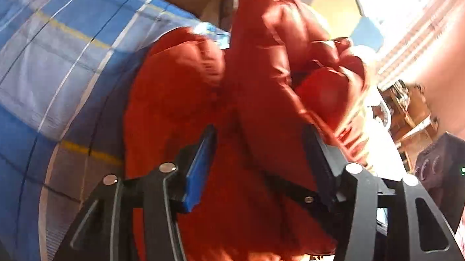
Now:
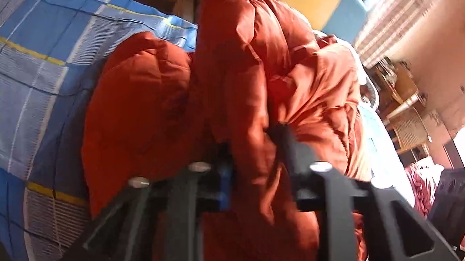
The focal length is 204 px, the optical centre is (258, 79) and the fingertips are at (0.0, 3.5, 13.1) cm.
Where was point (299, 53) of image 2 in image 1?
[319, 45]
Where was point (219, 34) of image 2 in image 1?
[250, 24]
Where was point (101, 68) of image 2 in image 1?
[145, 54]
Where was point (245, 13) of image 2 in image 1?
[274, 9]
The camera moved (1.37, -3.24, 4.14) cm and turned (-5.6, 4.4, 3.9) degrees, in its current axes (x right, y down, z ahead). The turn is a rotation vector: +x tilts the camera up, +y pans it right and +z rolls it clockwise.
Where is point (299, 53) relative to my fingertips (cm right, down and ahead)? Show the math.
Same point in image 1: (319, 45)
Lens distortion: small
With the camera's turn undone = (319, 45) rotated by (5.6, -4.4, -3.9) degrees = (300, 21)
Shift in y = 21 − 53 = -32 px
Pixels from centre = 21 − 79 = -58 px
Depth = (focal length × move down − pixels from centre × move ahead) / shift = (204 × (-3.24) − (-58) × 4.14) / (-32) = (-660.96 − (-240.12)) / (-32) = -420.84 / (-32) = 13.2 cm
Right of the camera = (x − centre x) × depth / focal length = (299 − 258) × 13.2 / 204 = 2.7 cm
Down from the camera = (y − centre y) × depth / focal length = (53 − 79) × 13.2 / 204 = -1.7 cm
Offset = (right, down, depth) − fingertips = (2.7, -1.7, 13.2) − (0.0, 3.5, 13.1) = (2.7, -5.2, 0.1) cm
Between the fingers? no
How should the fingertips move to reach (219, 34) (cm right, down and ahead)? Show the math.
Same point in image 1: (250, 24)
Lens distortion: small
With the camera's turn undone = (250, 24) rotated by (5.6, -4.4, -3.9) degrees = (229, 3)
Shift in y = 3 − 34 = -31 px
Pixels from centre = 3 − 79 = -76 px
Depth = (focal length × move down − pixels from centre × move ahead) / shift = (204 × (-3.24) − (-76) × 4.14) / (-31) = (-660.96 − (-314.64)) / (-31) = -346.32 / (-31) = 11.2 cm
Right of the camera = (x − centre x) × depth / focal length = (219 − 258) × 11.2 / 204 = -2.1 cm
Down from the camera = (y − centre y) × depth / focal length = (34 − 79) × 11.2 / 204 = -2.5 cm
Offset = (right, down, depth) − fingertips = (-2.1, -2.5, 11.2) − (0.0, 3.5, 13.1) = (-2.1, -6.0, -1.9) cm
Between the fingers? no
